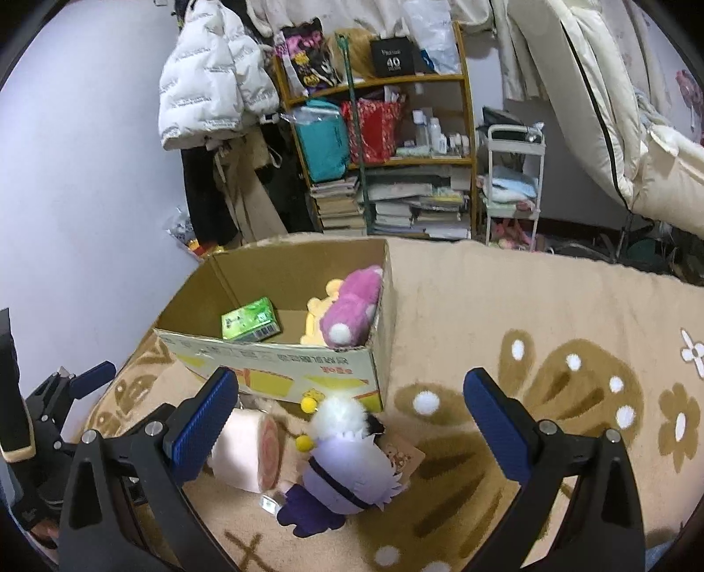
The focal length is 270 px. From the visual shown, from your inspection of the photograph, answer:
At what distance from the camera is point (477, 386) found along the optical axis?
0.298ft

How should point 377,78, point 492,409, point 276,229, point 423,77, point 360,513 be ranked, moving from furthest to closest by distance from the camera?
point 276,229
point 377,78
point 423,77
point 360,513
point 492,409

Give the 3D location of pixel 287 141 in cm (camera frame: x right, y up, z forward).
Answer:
(-30.0, 71.3, 111.6)

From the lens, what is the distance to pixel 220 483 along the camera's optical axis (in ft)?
0.699

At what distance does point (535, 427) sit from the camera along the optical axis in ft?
0.203

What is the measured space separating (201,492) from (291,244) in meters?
0.312

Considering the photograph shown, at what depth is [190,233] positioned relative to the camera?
104.5 cm

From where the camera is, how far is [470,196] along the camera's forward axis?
98.4cm

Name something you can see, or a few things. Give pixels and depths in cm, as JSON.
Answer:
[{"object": "box", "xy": [308, 365], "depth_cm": 20.6}, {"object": "tissue pack", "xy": [251, 319], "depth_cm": 33.6}, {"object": "purple plush", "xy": [343, 471], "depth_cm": 17.5}, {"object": "rug", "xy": [528, 330], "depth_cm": 28.5}, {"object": "roll cushion", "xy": [247, 453], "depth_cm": 19.1}, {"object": "white cart", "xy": [513, 176], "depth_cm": 80.3}]

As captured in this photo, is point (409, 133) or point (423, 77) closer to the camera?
point (423, 77)

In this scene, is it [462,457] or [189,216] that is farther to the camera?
[189,216]

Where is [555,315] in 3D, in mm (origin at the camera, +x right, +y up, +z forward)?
(276, -32, 289)

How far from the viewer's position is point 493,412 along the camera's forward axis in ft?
0.252

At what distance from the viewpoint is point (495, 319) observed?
1.025 feet

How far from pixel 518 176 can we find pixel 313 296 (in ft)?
3.016

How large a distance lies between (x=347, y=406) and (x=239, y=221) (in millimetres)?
1107

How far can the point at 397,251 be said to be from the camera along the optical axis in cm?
47.6

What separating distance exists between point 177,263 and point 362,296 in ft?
4.097
